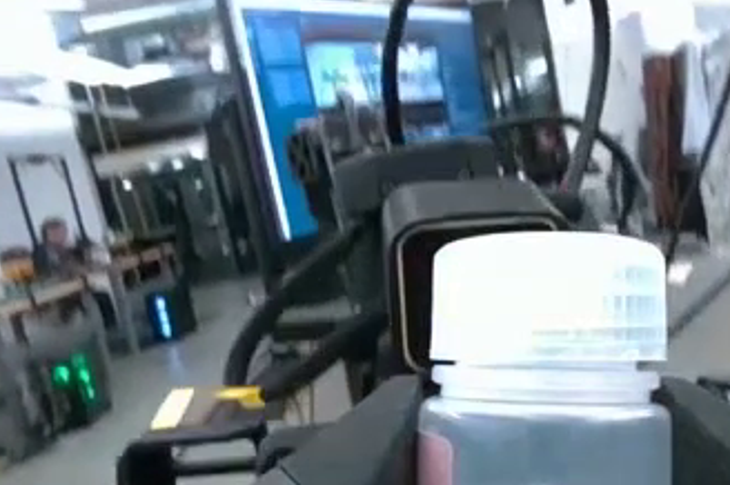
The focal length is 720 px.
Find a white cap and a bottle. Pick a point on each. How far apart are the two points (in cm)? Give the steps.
White cap: at (553, 297), depth ≈ 9.1 cm
Bottle: at (546, 439), depth ≈ 8.8 cm
Difference in the image plane ≈ 1.7 cm
Depth difference = 9.1 - 8.8 = 0.3 cm
Straight-line distance = √(difference in the image plane² + depth difference²) = √(1.7² + 0.3²) = 1.7 cm
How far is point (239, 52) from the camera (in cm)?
113.7
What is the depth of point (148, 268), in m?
5.218
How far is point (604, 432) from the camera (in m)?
0.088
